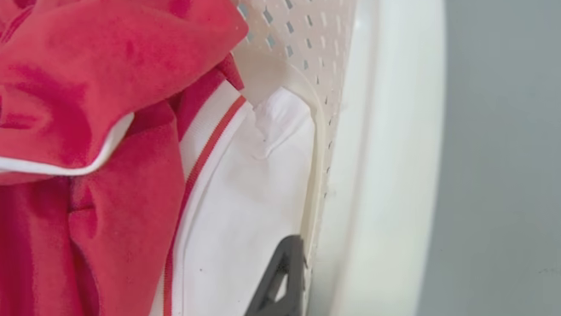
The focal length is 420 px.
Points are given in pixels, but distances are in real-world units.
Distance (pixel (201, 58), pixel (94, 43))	35 millimetres
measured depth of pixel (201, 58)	154 millimetres
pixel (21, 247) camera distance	167 millimetres
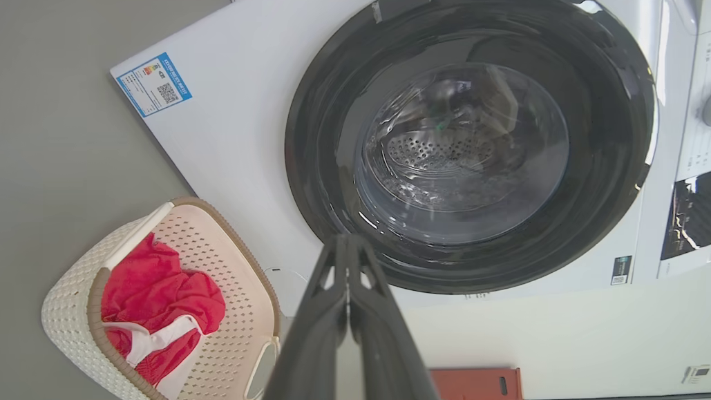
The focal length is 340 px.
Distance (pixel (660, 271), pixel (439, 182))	446 millimetres
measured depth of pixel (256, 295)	601 millimetres
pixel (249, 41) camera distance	504 millimetres
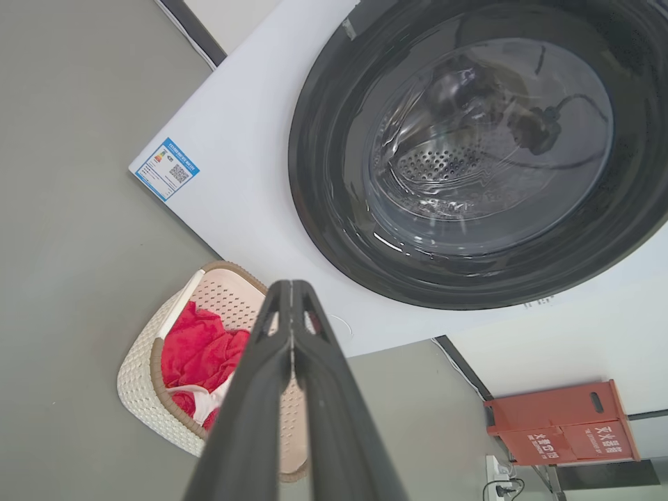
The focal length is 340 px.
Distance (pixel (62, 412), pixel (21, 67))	573 millimetres
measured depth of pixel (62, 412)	387 millimetres
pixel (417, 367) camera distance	1437 millimetres
